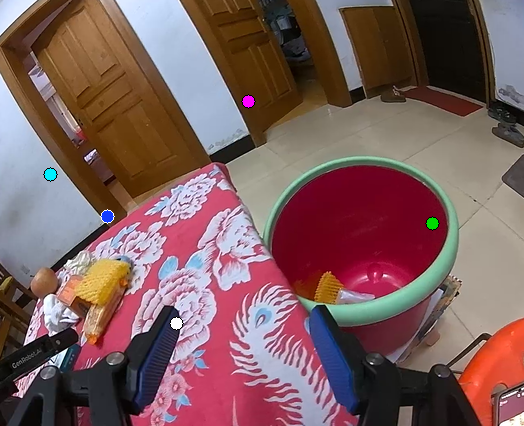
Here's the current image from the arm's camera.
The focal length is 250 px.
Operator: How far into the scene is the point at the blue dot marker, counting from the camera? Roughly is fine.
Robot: Around 1.7 m
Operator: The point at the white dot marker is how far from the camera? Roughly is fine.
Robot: Around 0.1 m
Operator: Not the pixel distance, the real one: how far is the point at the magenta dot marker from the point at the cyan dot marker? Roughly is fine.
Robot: Around 1.6 m
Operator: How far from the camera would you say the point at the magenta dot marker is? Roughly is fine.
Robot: Around 1.8 m
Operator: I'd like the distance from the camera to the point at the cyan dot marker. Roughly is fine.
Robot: Around 1.4 m
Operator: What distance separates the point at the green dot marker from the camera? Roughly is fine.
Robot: Around 0.3 m
